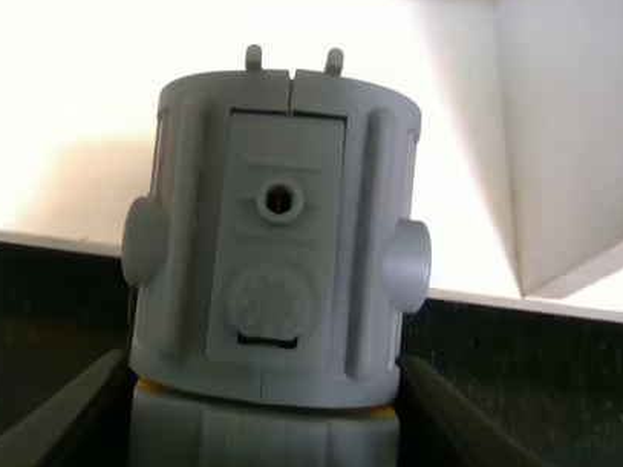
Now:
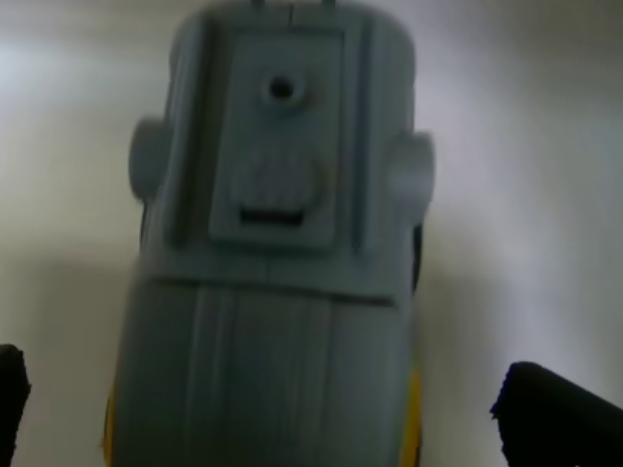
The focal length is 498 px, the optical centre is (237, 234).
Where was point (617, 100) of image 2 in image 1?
out of view
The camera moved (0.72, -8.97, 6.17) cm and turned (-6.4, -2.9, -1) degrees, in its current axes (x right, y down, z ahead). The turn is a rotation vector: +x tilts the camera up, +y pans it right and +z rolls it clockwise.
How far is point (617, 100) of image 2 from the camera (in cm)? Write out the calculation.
In image 1: out of view, so can't triangulate
Depth ≈ 14.2 cm
